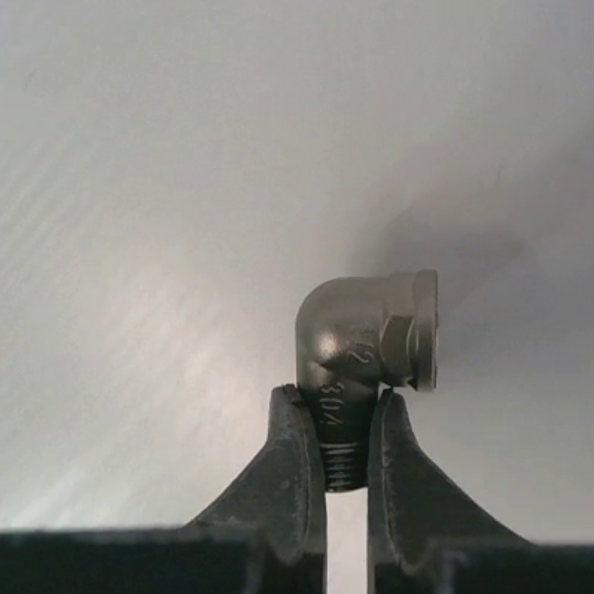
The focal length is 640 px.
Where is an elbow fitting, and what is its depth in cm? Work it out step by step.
Position in the image: (372, 332)
Edges: (296, 382), (435, 379)
Size in pixels = √((435 − 296)² + (382 − 379)²) = 139 px
Actual size ≈ 2.8 cm
Distance from the camera = focal length × actual size ÷ size in pixels = 640 × 2.8 ÷ 139 = 12.9 cm
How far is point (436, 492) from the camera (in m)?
0.089
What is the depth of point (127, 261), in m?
0.163
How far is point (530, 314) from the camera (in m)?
0.152
